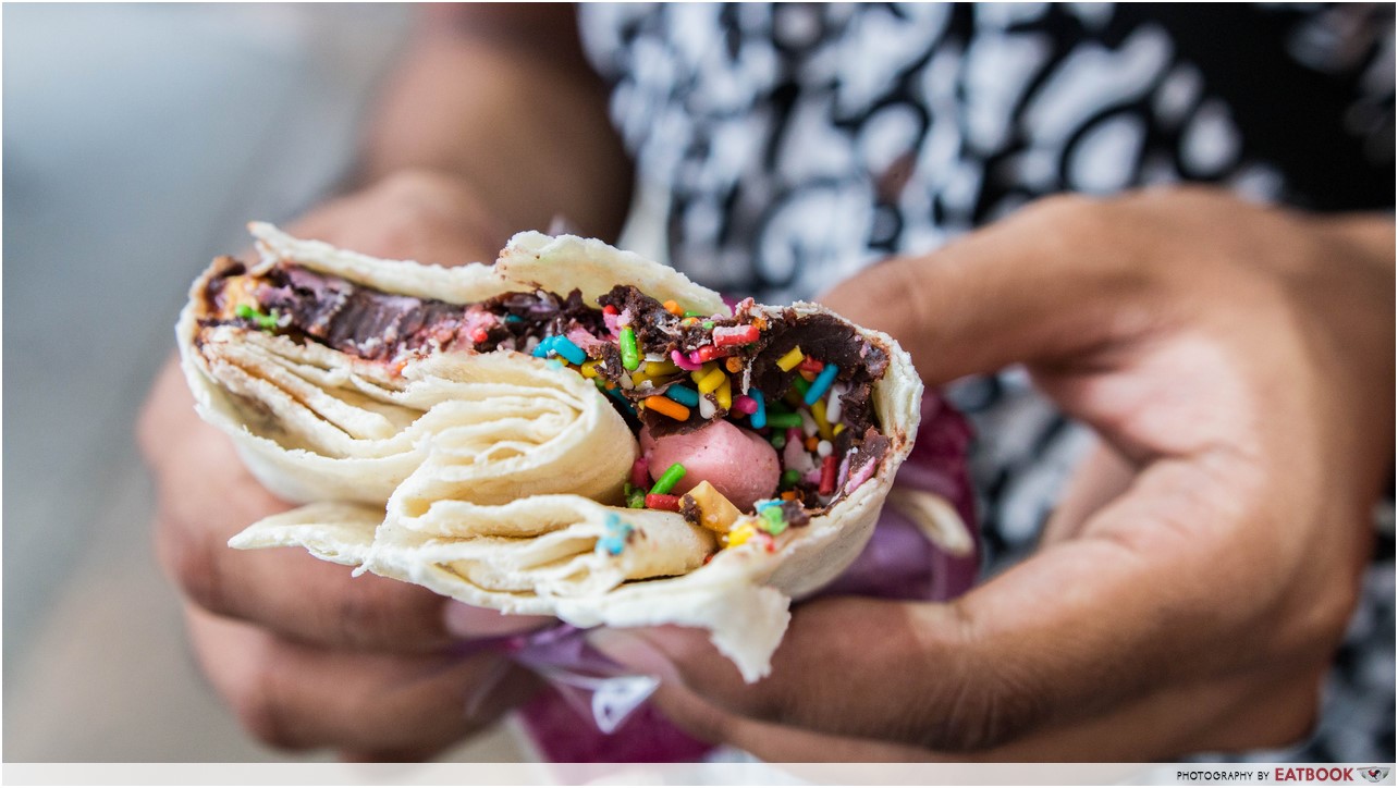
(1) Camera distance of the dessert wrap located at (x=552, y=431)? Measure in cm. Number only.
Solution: 13.6
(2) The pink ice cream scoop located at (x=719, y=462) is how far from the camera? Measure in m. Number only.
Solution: 0.140
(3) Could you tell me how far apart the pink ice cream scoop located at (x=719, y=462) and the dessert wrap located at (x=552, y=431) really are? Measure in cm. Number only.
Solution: 2.4
